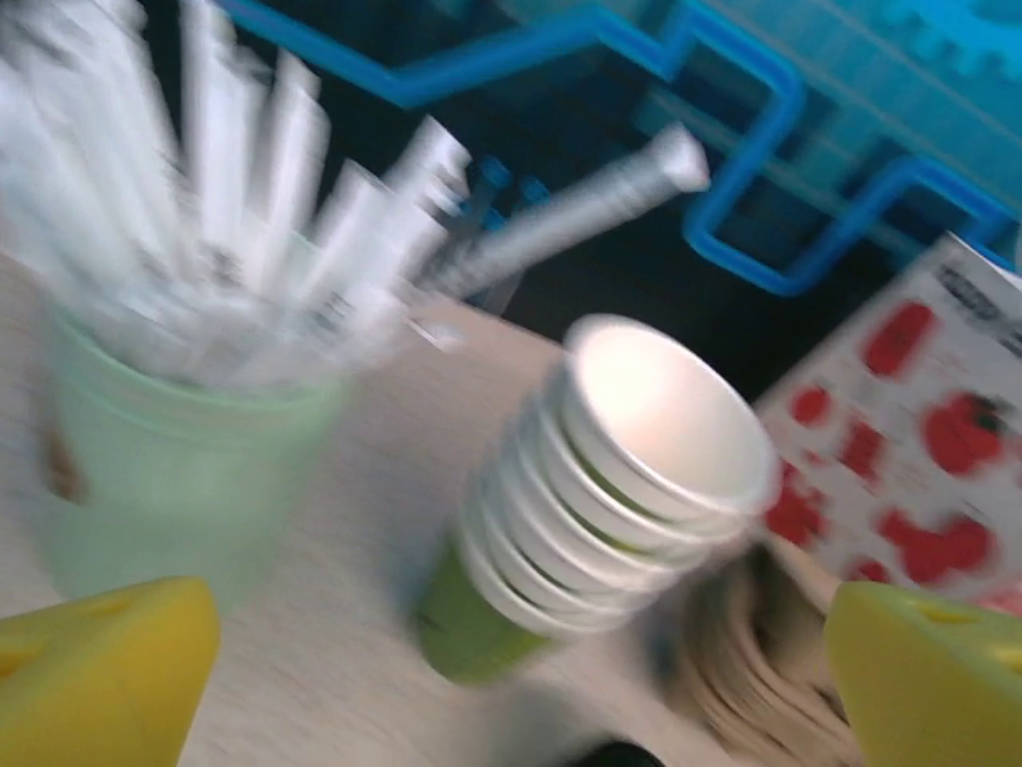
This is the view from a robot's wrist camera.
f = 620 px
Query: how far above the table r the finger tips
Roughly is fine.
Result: Roughly 232 mm.
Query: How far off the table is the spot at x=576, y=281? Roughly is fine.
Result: Roughly 67 mm.
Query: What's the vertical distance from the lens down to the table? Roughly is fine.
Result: Roughly 309 mm.
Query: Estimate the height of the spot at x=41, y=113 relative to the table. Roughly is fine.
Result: Roughly 197 mm.
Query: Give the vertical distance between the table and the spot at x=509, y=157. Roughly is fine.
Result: Roughly 140 mm.
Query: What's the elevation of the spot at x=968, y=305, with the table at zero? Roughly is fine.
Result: Roughly 240 mm.
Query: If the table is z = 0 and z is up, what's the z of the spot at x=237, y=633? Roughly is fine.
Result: Roughly 0 mm.
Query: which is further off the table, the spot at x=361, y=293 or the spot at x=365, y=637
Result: The spot at x=361, y=293.
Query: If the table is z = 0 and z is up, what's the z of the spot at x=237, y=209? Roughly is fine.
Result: Roughly 166 mm.
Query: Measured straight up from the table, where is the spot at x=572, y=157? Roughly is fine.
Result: Roughly 162 mm.
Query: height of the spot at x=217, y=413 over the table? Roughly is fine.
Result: Roughly 149 mm.
